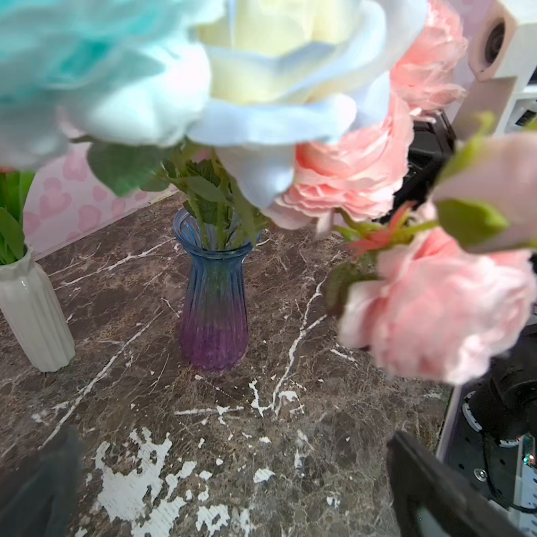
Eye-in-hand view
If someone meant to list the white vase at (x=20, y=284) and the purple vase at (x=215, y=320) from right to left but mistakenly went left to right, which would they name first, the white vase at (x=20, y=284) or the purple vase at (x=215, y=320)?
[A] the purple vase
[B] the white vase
B
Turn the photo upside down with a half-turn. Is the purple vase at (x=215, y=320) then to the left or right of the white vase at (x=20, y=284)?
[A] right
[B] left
B
